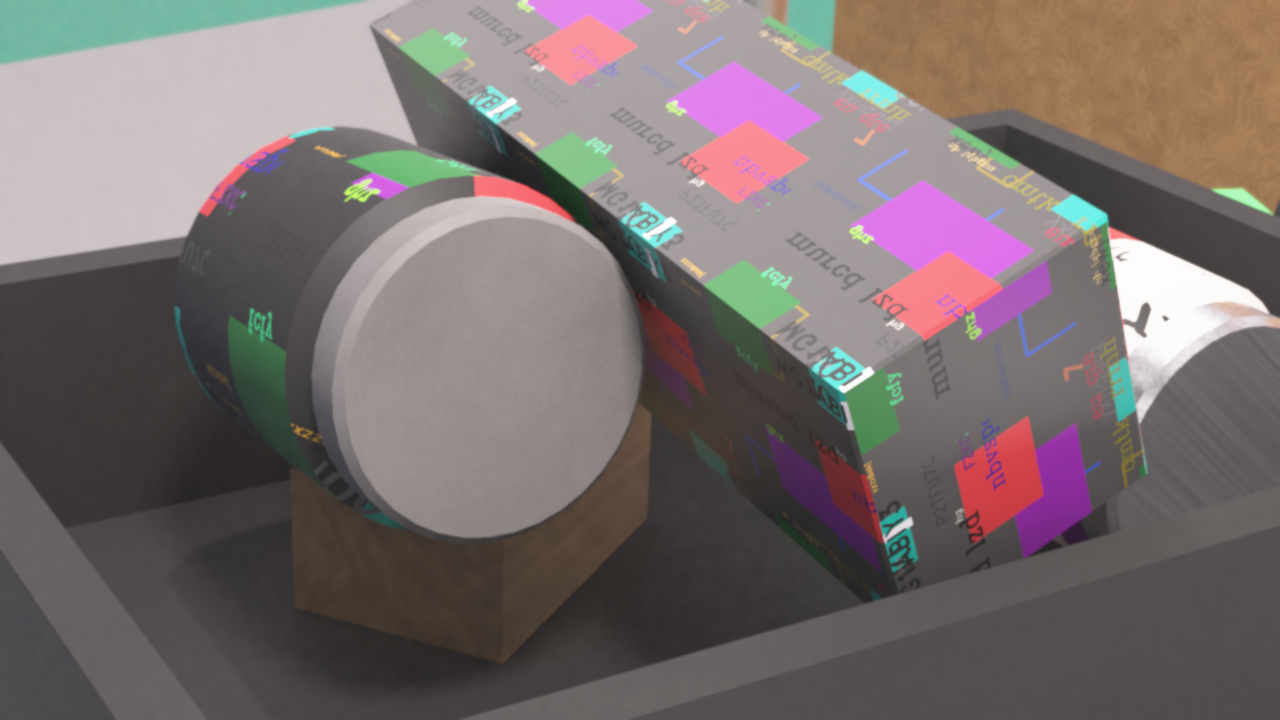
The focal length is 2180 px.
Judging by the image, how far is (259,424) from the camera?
19.09 inches

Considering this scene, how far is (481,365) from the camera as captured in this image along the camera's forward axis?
45.6 centimetres

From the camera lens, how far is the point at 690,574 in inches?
22.49

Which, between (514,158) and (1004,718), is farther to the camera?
(514,158)

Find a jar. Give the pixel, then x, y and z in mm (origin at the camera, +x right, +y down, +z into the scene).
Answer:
[411, 332], at (-47, -6, 446)

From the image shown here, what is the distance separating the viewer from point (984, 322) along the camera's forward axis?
0.41 m

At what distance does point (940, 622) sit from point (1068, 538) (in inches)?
6.40

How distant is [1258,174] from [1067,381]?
0.81 meters

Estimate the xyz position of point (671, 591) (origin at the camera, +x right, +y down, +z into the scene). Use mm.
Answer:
(8, 60, 563)

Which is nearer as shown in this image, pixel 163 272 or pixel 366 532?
pixel 366 532

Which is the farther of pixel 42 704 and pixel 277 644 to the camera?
pixel 277 644

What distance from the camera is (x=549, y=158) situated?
48.5 cm

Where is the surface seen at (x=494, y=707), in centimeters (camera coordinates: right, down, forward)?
(-3.4, 8.1, 50.9)

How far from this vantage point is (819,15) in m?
3.74

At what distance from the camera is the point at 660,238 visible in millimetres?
452

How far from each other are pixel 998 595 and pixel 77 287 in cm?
26.4

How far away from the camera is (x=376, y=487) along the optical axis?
450 mm

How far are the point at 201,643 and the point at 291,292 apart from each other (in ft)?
0.38
